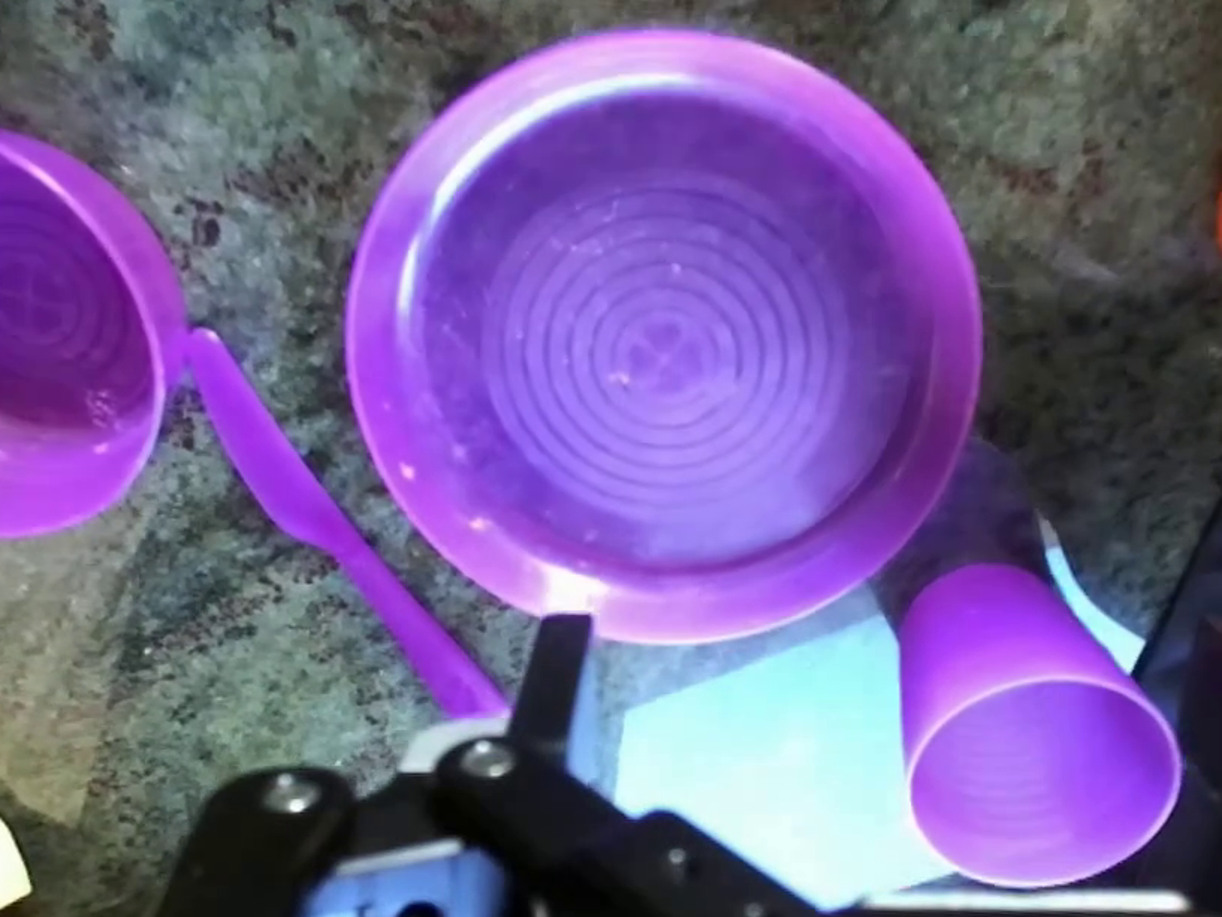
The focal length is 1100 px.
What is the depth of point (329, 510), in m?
0.367
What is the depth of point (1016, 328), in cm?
33.5
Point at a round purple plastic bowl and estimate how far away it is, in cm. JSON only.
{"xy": [667, 323], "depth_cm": 33.3}
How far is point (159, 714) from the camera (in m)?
0.413
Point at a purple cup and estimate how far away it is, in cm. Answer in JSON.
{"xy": [1040, 742], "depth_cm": 36.7}
